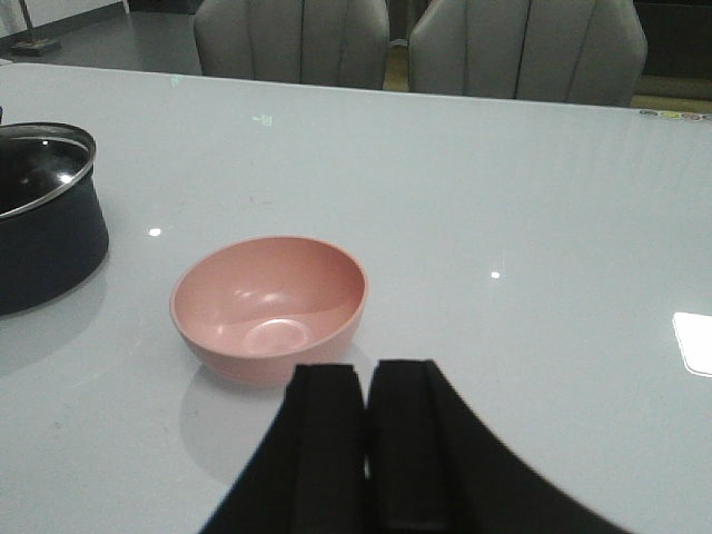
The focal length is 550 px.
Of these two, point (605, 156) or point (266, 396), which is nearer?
point (266, 396)

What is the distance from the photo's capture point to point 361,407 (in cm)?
9.5

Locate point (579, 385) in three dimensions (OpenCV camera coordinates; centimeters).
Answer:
(16.0, 9.3, 39.1)

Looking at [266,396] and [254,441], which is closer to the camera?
[254,441]

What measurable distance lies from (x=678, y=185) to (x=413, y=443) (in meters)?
0.67

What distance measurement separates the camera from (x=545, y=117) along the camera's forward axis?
815 mm

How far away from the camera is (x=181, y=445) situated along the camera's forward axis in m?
0.35

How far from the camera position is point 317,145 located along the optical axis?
73.4 centimetres

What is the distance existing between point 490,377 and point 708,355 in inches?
6.66

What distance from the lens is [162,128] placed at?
78.1cm

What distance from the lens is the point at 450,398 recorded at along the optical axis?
0.10 meters

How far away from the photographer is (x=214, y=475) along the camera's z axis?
1.091ft

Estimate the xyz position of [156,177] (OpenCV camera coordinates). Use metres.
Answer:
(-0.234, -0.091, 0.656)

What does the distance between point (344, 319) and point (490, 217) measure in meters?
0.24

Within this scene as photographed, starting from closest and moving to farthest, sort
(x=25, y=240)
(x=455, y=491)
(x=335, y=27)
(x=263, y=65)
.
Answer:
(x=455, y=491), (x=25, y=240), (x=335, y=27), (x=263, y=65)

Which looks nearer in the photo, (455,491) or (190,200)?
(455,491)

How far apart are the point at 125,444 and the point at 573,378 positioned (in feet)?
1.01

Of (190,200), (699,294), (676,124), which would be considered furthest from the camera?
(676,124)

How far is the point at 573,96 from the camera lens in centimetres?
118.1

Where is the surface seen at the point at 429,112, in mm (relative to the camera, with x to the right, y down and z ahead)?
(117, -214, 832)

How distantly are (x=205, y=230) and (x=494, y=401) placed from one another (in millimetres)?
330

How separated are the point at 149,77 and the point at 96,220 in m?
0.59

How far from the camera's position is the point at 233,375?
35.1 centimetres
